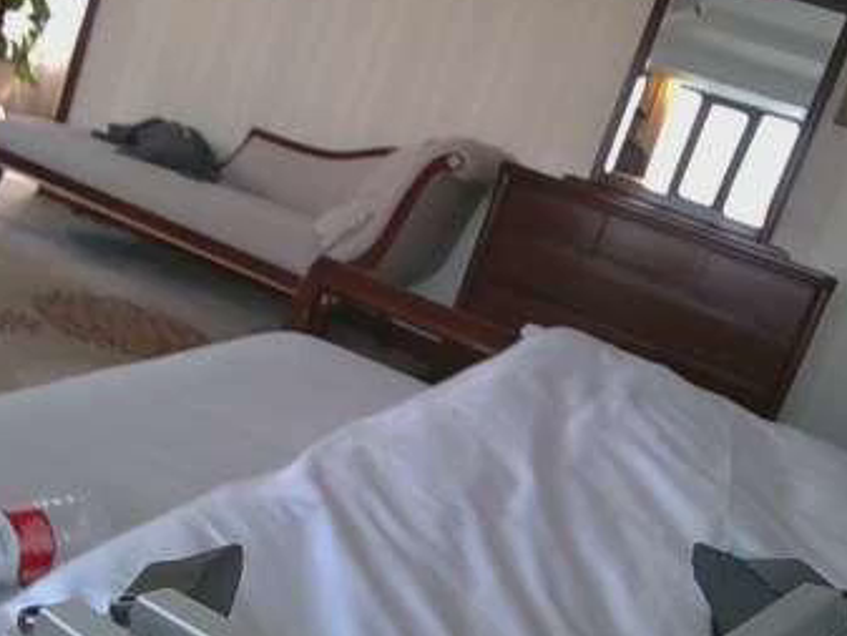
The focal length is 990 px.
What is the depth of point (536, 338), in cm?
178.7
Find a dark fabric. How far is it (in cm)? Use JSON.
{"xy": [164, 142], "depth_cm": 387.2}
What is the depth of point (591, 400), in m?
1.428
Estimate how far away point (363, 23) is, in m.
3.921
